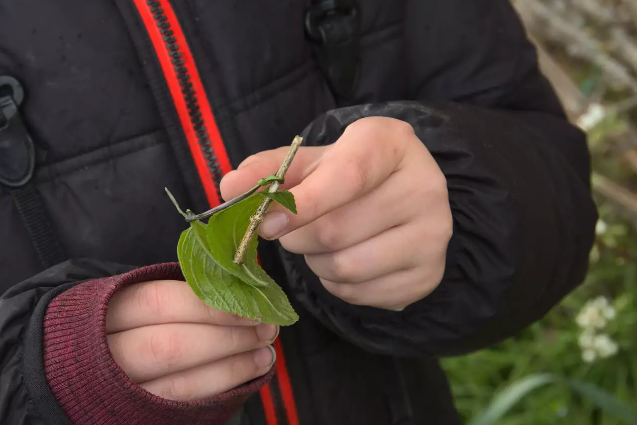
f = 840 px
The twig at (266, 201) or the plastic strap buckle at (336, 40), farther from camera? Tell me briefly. The plastic strap buckle is further.
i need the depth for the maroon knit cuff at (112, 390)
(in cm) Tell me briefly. The camera is 31.6 centimeters from the maroon knit cuff at (112, 390).
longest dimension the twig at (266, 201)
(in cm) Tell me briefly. Roughly 5.0 centimeters.
